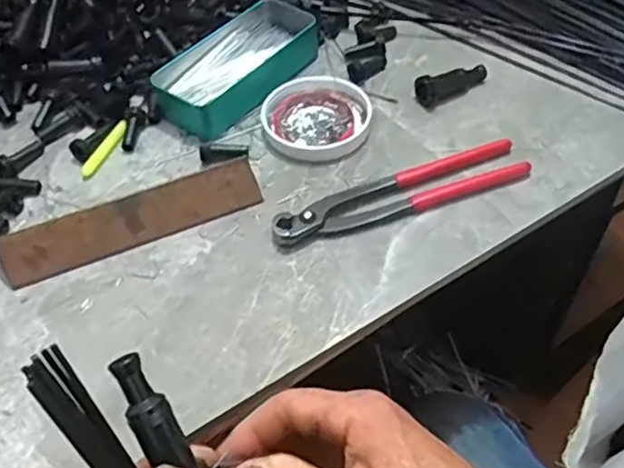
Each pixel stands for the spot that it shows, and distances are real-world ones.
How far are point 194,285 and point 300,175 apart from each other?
0.124 meters

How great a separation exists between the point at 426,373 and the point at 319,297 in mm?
808

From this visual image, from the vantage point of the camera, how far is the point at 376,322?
42.3 centimetres

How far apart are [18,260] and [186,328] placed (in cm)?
12.9

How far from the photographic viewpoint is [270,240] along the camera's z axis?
1.540ft

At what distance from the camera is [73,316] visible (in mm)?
441

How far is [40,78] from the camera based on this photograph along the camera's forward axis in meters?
0.602

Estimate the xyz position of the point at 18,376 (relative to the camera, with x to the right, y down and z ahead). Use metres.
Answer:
(-0.181, 0.088, 0.414)

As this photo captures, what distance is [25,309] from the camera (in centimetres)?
44.9

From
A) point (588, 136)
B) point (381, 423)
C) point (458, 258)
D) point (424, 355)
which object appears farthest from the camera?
point (424, 355)

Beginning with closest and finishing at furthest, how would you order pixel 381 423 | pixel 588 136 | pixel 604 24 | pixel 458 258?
pixel 381 423, pixel 458 258, pixel 588 136, pixel 604 24

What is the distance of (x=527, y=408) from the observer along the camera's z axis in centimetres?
111.1

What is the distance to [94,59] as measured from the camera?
58.8cm

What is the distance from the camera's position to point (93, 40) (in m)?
0.620

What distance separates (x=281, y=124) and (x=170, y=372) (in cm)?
23.0

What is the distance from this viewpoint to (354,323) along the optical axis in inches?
16.57

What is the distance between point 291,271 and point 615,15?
0.410 meters

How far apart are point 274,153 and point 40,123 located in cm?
20.2

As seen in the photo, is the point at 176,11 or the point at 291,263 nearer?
the point at 291,263

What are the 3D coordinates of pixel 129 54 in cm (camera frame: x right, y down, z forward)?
(-16.6, -16.4, 60.5)

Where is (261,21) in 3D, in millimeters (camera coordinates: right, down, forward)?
(-47, -202, 621)

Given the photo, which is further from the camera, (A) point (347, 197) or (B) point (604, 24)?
(B) point (604, 24)
